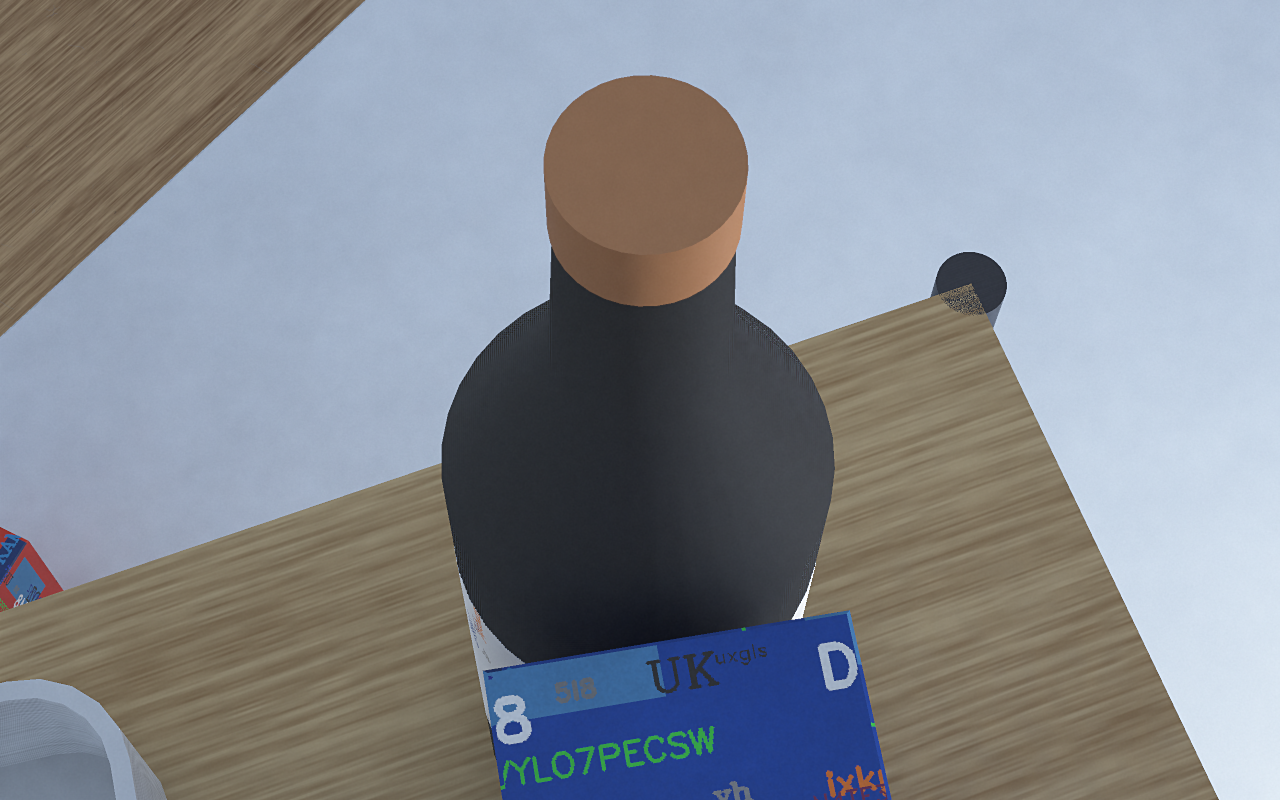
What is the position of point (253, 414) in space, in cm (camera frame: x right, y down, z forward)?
(-19.2, 0.7, 112.1)

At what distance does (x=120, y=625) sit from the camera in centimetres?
61.5

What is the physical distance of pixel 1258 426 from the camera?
1124 mm

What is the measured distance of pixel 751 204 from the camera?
117.0 cm

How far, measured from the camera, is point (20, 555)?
0.957 meters

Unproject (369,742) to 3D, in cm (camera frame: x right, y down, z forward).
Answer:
(-7.2, 9.1, 60.3)

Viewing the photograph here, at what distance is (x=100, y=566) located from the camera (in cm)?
108.8

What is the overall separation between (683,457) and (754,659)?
39 mm

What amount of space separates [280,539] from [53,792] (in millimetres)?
90

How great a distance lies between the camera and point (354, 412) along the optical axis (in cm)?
112.2

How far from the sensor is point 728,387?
38.7 cm

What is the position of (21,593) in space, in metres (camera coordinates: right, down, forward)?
(-0.267, 0.084, 0.976)

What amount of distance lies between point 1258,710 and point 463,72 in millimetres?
519

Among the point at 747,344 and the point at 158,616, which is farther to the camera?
the point at 158,616

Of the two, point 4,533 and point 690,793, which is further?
point 4,533

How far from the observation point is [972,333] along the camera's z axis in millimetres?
652

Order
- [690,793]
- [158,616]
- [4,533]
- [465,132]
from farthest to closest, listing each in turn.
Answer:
[465,132], [4,533], [158,616], [690,793]

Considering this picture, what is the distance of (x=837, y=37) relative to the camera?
1.211 metres

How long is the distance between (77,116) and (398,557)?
144.0 cm

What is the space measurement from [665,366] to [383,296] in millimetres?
799

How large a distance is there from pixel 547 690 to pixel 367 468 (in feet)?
2.378

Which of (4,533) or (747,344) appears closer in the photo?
(747,344)

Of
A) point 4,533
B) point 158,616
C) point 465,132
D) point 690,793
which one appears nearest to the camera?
point 690,793
